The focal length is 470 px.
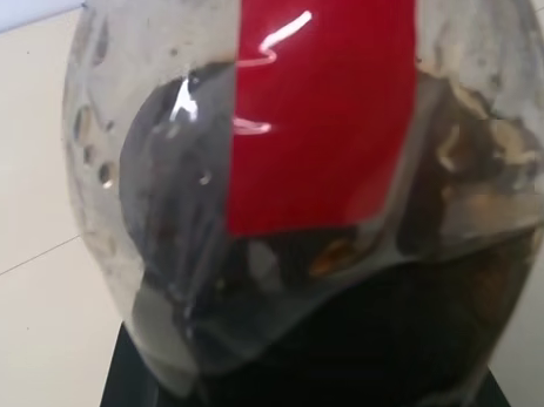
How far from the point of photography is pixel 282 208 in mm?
103

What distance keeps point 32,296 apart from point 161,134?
0.11 meters

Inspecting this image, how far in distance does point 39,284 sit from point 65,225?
36mm

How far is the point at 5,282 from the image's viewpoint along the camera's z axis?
196 mm

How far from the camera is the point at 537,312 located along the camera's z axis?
16.6 centimetres

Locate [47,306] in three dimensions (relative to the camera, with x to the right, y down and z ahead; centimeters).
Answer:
(-9.2, 4.2, 18.4)

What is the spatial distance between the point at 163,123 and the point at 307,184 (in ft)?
0.15

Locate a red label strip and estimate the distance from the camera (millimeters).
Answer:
[322, 70], 111 millimeters

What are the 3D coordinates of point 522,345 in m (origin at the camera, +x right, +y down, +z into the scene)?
(0.080, 0.046, 0.158)

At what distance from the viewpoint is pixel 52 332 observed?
17.4cm

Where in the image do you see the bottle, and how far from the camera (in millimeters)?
(327,188), 106 millimeters

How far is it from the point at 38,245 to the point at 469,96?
190 millimetres

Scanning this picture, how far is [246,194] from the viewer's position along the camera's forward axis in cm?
10.2

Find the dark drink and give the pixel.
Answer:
(175, 188)

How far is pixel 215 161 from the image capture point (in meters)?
0.11

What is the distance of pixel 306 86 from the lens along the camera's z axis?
10.8 cm

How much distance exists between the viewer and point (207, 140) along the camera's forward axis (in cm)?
10.9
